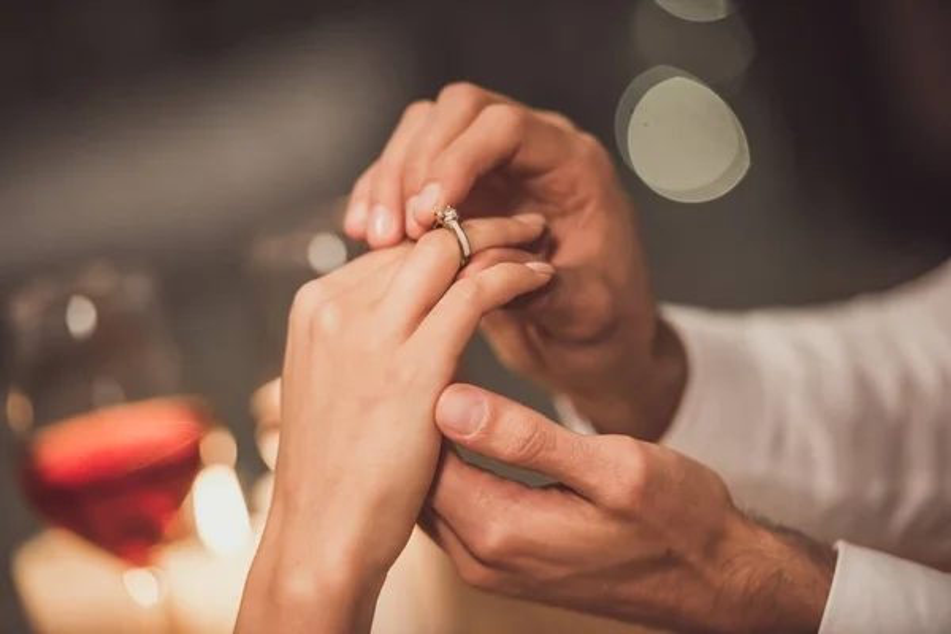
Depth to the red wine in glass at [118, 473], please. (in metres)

I'd say 0.623 m.

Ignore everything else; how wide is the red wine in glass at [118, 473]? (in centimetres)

I'd estimate 8.0 cm.

